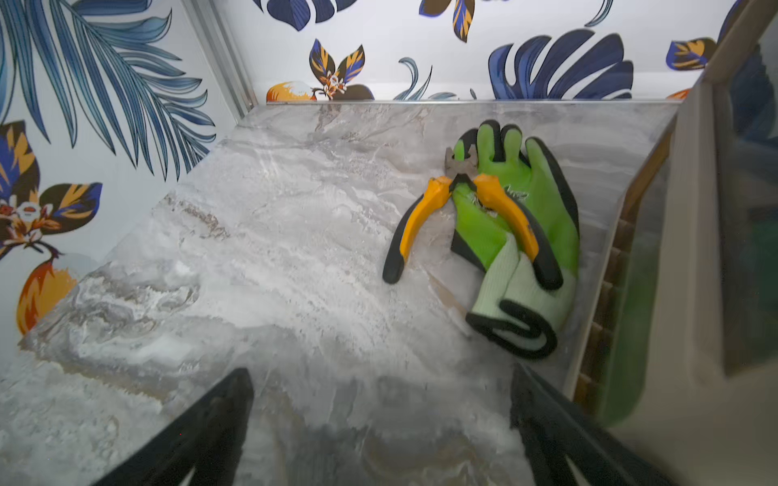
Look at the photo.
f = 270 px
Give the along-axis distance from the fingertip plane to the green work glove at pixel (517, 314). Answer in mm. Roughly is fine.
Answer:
49 millimeters from the fingertips.
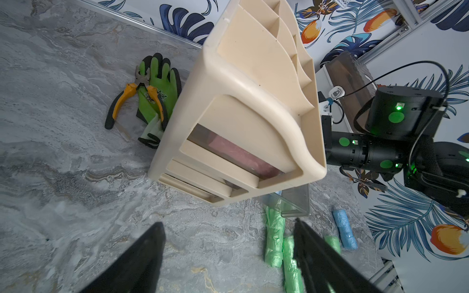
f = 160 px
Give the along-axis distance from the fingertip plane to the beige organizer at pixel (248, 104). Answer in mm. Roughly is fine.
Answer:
48 millimeters from the fingertips.
